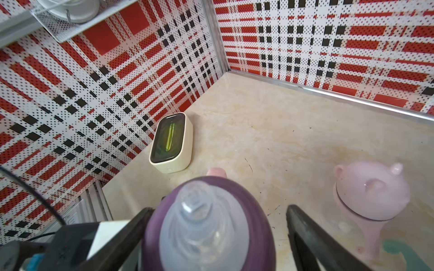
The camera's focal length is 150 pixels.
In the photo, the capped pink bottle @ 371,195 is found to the right of the gripper.
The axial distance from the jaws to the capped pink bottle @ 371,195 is 7.2 cm.
